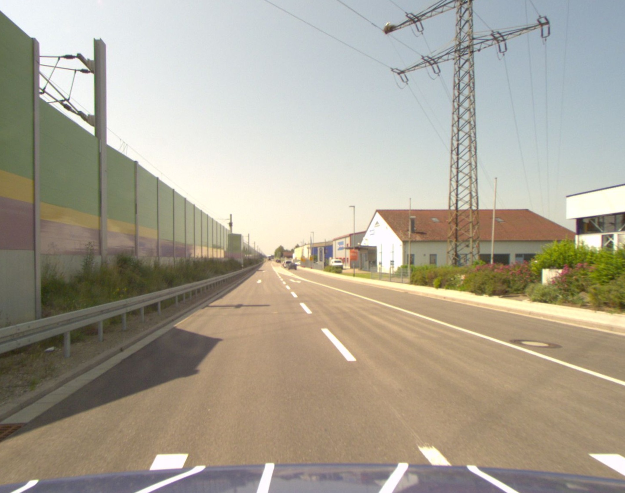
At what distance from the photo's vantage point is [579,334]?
33.1ft

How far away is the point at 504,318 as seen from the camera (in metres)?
12.6

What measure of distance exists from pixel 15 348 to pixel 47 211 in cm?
769

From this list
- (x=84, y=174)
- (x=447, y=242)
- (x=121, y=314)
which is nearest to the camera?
(x=121, y=314)

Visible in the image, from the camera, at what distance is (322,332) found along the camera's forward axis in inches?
354

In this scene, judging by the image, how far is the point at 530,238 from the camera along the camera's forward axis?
48.0 meters

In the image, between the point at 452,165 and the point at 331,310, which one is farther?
the point at 452,165

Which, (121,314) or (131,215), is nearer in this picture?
(121,314)

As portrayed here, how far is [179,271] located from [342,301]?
1161cm

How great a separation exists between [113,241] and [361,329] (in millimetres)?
11553

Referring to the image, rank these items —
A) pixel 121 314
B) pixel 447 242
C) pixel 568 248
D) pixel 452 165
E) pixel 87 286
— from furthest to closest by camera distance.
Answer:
pixel 447 242
pixel 452 165
pixel 568 248
pixel 87 286
pixel 121 314

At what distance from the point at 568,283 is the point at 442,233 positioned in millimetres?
33280

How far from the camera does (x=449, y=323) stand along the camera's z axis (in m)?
11.0

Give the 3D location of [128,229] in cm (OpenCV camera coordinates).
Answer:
(-849, -76, 1724)

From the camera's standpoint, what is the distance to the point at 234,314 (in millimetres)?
12994

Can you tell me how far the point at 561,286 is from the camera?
1547 centimetres

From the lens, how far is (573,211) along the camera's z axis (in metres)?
38.4

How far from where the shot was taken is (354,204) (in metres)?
43.0

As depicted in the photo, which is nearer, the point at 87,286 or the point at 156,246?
the point at 87,286

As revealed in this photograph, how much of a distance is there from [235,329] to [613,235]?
36.3m

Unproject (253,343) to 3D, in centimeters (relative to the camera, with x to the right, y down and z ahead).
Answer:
(-129, 206, 814)

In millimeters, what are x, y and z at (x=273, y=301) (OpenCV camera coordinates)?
(-1813, 2443, 17308)

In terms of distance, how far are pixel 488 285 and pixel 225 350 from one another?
48.0 feet
